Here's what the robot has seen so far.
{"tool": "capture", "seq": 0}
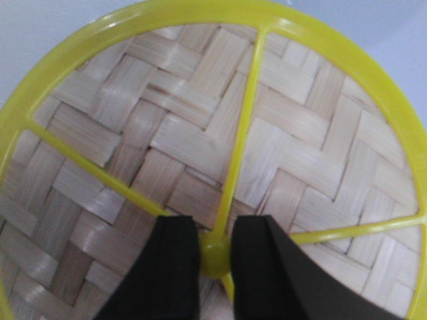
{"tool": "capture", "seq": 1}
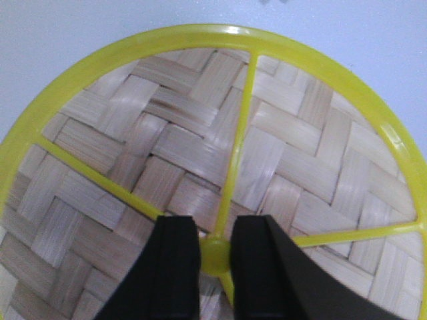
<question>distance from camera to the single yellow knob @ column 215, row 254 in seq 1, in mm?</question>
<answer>120 millimeters.</answer>
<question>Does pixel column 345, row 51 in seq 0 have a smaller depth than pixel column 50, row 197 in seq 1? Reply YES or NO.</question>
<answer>NO.</answer>
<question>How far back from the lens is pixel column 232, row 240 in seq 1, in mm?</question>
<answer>110 millimeters.</answer>
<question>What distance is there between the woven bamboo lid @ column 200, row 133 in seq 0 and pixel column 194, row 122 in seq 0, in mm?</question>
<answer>6 millimeters.</answer>
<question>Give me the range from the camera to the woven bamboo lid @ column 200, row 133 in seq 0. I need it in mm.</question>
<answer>142 millimeters.</answer>
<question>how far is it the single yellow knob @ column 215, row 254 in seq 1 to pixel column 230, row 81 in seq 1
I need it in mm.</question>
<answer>84 millimeters.</answer>
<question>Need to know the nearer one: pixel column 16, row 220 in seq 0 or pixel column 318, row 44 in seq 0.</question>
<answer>Pixel column 16, row 220 in seq 0.</answer>
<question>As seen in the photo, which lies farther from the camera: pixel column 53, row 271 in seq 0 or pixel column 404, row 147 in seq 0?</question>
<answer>Pixel column 404, row 147 in seq 0.</answer>
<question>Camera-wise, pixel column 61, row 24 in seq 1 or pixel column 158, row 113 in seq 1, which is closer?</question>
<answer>Pixel column 158, row 113 in seq 1.</answer>
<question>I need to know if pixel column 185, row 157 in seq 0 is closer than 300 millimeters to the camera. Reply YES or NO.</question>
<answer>YES.</answer>
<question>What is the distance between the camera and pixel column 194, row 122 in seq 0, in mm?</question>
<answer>144 millimeters.</answer>
